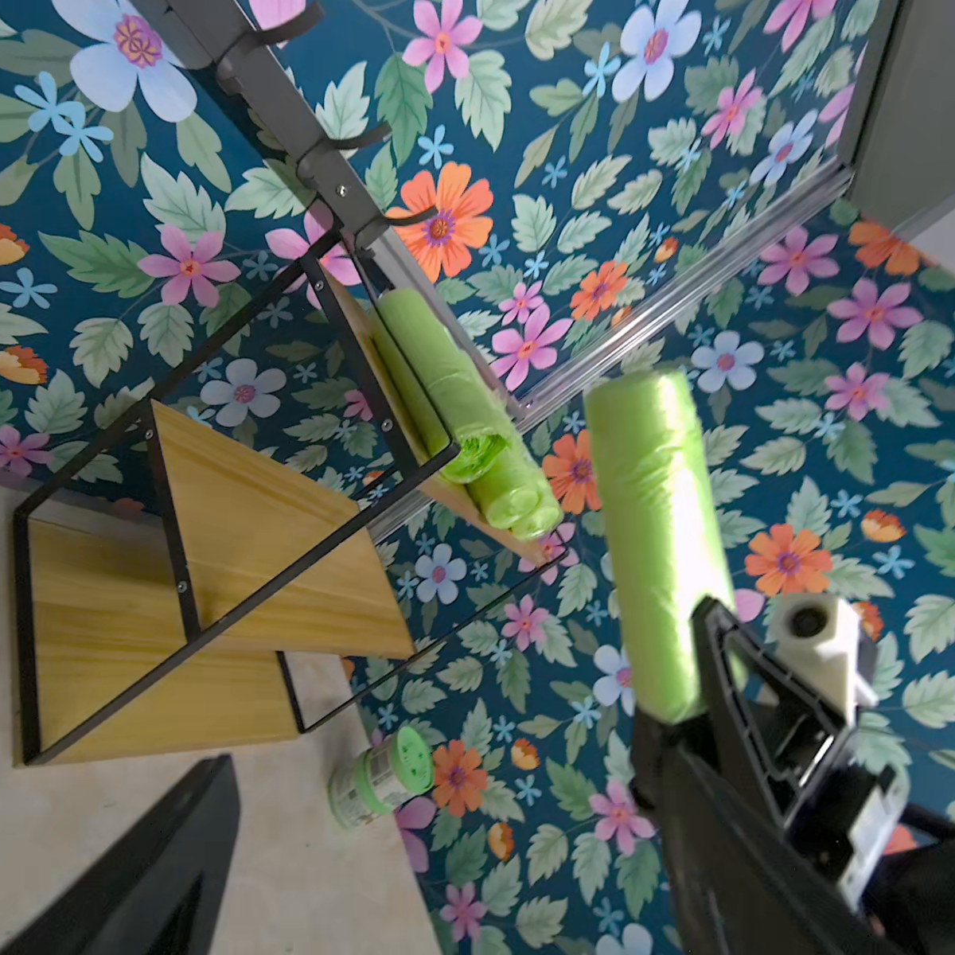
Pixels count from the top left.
> how far apart the small green-lidded jar located at <391, 773> and the green roll located at <645, 452>
I need it in mm. Digits only.
507
> How wide does the green roll located at <645, 452> measure, in mm? Digits only.
44
> Which one is deeper in the image, the green roll located at <645, 452> or the small green-lidded jar located at <391, 773>?
small green-lidded jar
